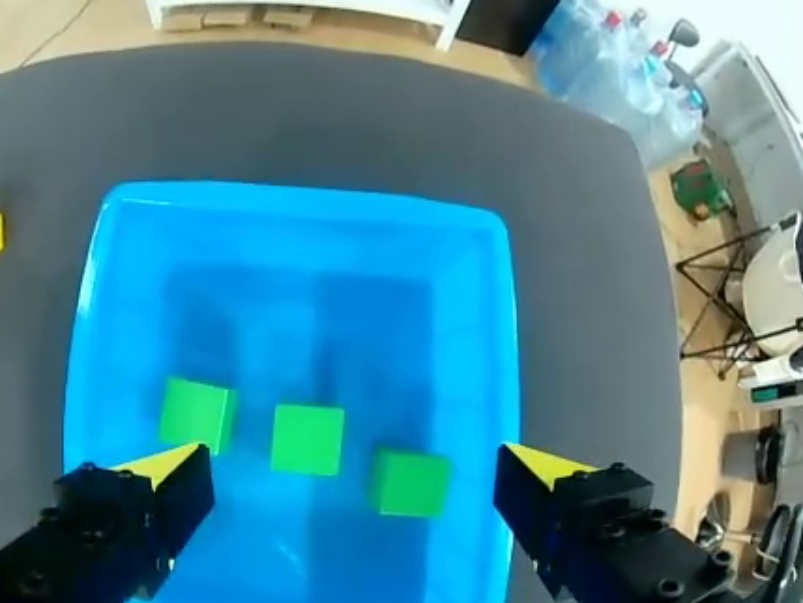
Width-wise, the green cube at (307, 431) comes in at three centimetres.
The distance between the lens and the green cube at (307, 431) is sixteen centimetres.
